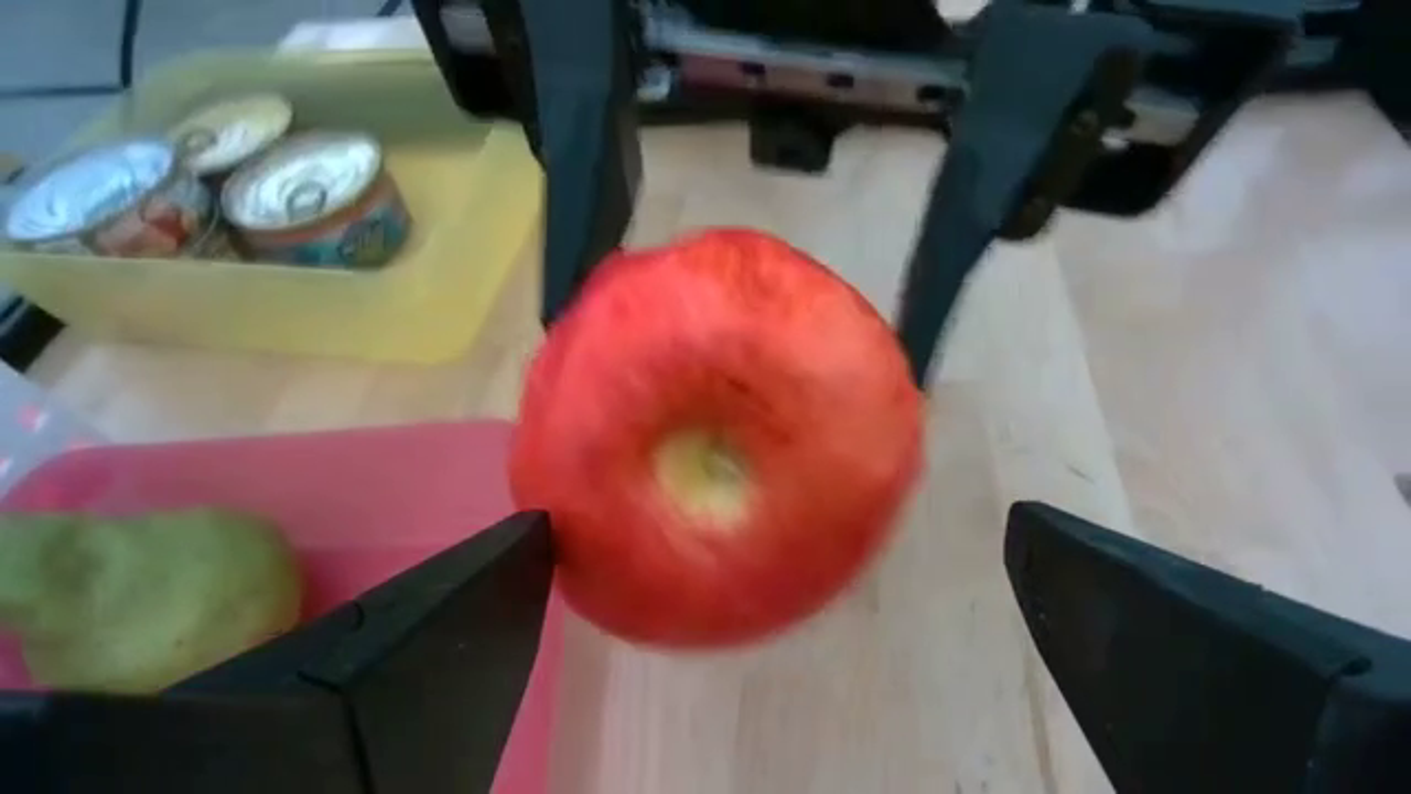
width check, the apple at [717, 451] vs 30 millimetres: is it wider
yes

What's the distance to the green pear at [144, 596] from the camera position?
around 215 millimetres

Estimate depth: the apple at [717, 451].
around 106 millimetres

